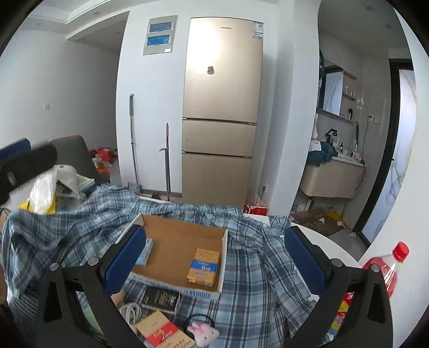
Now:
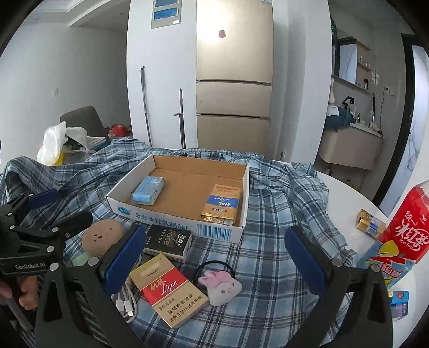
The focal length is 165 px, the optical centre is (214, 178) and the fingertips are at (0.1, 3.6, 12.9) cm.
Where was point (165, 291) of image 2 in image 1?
[164, 338]
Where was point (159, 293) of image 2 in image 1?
[160, 339]
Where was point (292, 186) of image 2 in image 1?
[265, 249]
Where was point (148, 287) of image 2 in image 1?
[152, 335]
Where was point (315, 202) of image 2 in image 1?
[283, 265]
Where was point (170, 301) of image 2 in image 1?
[168, 344]
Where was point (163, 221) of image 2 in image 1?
[156, 283]
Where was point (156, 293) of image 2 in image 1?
[158, 339]
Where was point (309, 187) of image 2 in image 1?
[279, 249]
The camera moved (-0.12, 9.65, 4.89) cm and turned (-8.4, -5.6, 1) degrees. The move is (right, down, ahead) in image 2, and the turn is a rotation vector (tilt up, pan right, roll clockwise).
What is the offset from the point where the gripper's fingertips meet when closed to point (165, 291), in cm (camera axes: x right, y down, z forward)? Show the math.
In image 1: (164, 338)
Lens distortion: too large to triangulate
Depth by eye ≈ 14.6 cm
Right of the camera ≈ -5.4 cm
Down from the camera ≈ 12.6 cm
Offset = (right, down, depth) − fingertips = (-5.4, 12.6, 14.6) − (0.1, 3.6, 12.9) = (-5.5, 9.0, 1.7) cm
Would closing now pinch that exact spot? no
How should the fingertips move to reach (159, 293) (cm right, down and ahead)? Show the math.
In image 1: (160, 339)
Lens distortion: too large to triangulate
Depth by eye ≈ 14.3 cm
Right of the camera ≈ -6.0 cm
Down from the camera ≈ 12.7 cm
Offset = (right, down, depth) − fingertips = (-6.0, 12.7, 14.3) − (0.1, 3.6, 12.9) = (-6.1, 9.1, 1.4) cm
Would closing now pinch that exact spot? no
